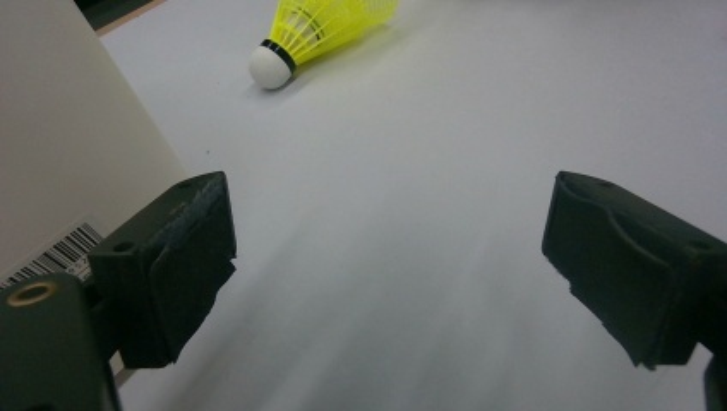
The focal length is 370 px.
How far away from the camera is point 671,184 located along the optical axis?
0.491 ft

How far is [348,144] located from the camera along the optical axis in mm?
198

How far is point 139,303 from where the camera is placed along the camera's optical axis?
0.065m

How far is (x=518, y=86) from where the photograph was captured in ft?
0.686

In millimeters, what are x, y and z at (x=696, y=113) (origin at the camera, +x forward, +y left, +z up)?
(175, -159, 43)

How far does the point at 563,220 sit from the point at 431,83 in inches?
6.30

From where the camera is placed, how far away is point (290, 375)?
0.404ft

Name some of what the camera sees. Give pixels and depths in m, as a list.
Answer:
- white plastic bin [60,154]: 0.097 m

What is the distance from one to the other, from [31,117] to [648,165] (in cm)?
21.6

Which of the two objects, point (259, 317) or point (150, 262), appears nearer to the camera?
point (150, 262)

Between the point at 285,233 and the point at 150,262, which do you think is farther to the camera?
the point at 285,233

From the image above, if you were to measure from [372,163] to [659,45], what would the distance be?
0.609ft

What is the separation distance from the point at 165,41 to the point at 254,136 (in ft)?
0.664

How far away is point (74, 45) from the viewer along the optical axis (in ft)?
0.324

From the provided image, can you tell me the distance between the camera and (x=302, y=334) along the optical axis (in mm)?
132

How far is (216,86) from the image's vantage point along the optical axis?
26.5 centimetres

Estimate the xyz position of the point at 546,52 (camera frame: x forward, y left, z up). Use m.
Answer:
(0.229, -0.114, 0.095)

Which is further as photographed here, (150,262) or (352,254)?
(352,254)
